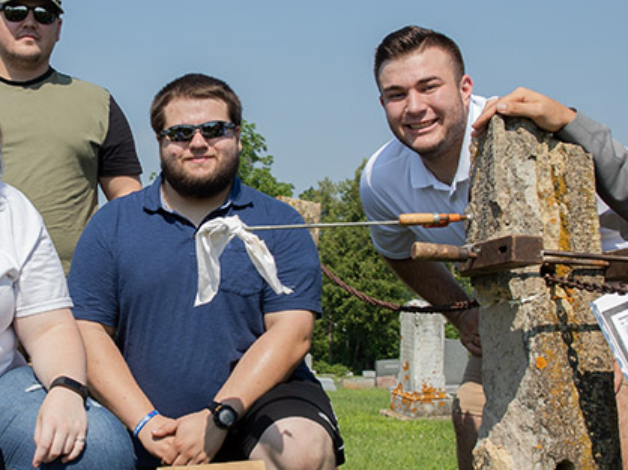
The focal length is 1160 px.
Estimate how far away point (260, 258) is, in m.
3.63
